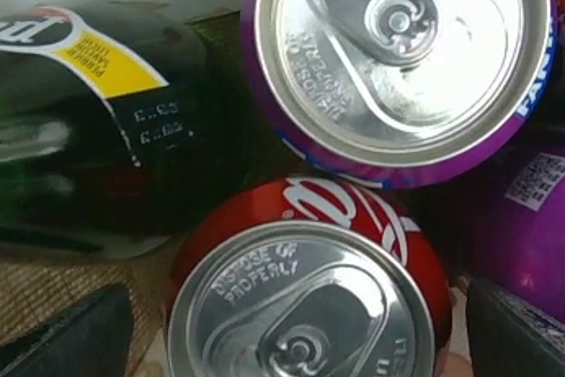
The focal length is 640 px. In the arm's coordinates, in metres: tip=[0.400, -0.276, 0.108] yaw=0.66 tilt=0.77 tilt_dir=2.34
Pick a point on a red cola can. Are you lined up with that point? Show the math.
Red cola can: pixel (304, 338)
Where the gripper would land, going straight down: (295, 291)
Offset right in the image: about 0.004 m
Offset up in the image: about -0.004 m
Image right, in the arm's axes = (cos(yaw), sin(yaw)) = (cos(0.66), sin(0.66)) = (0.790, 0.613)
Image up, in the arm's axes = (-sin(yaw), cos(yaw)) = (-0.613, 0.790)
Move = offset right * image right + offset up * image up = 0.004 * (0.790, 0.613) + (-0.004) * (-0.613, 0.790) = (0.006, -0.001) m
Target = tip + move = (0.400, -0.276) + (0.006, -0.001) = (0.406, -0.277) m
Distance to move = sqrt(0.006^2 + (-0.001)^2) = 0.006 m
Lined up (within 0.02 m)? 0.006 < 0.02, so yes
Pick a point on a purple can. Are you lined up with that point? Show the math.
Purple can: pixel (399, 23)
Where the gripper would land, going straight down: (295, 291)
Offset right in the image: about 0.023 m
Offset up in the image: about 0.057 m
Image right, in the arm's axes = (cos(yaw), sin(yaw)) = (cos(0.66), sin(0.66)) = (0.790, 0.613)
Image up, in the arm's axes = (-sin(yaw), cos(yaw)) = (-0.613, 0.790)
Move = offset right * image right + offset up * image up = 0.023 * (0.790, 0.613) + 0.057 * (-0.613, 0.790) = (-0.017, 0.059) m
Target = tip + move = (0.400, -0.276) + (-0.017, 0.059) = (0.383, -0.217) m
Distance to move = sqrt((-0.017)^2 + 0.059^2) = 0.061 m
Lined up (within 0.02 m)? 0.061 >= 0.02, so no
